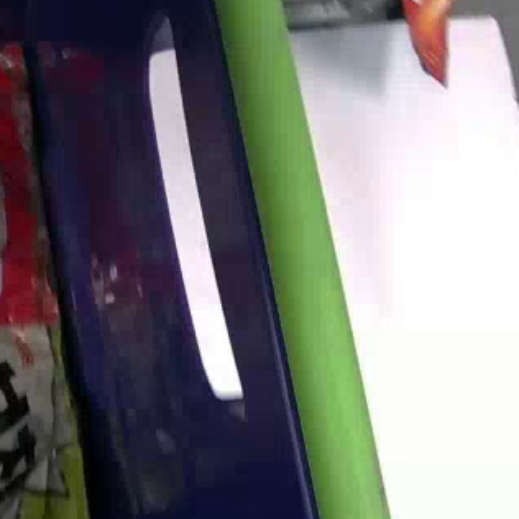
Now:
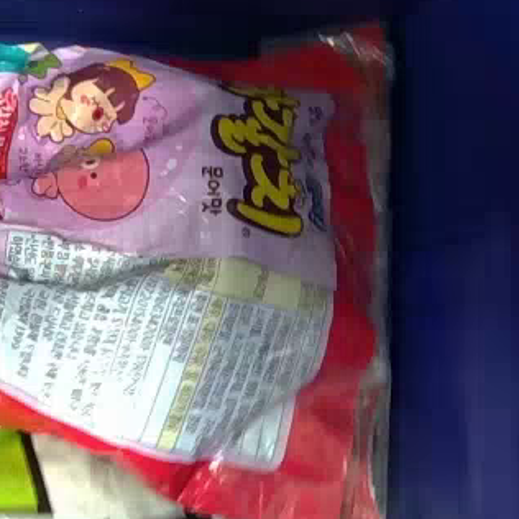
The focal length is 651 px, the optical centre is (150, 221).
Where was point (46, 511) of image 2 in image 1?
out of view
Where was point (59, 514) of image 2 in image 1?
out of view
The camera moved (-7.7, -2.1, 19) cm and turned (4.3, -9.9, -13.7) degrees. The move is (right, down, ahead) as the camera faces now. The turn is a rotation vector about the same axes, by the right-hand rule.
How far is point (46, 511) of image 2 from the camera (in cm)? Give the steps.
Match in image 1: out of view, so can't triangulate
Depth by eye ≈ 19.4 cm
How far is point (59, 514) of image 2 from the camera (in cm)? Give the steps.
Match in image 1: out of view, so can't triangulate
Depth by eye ≈ 19.4 cm
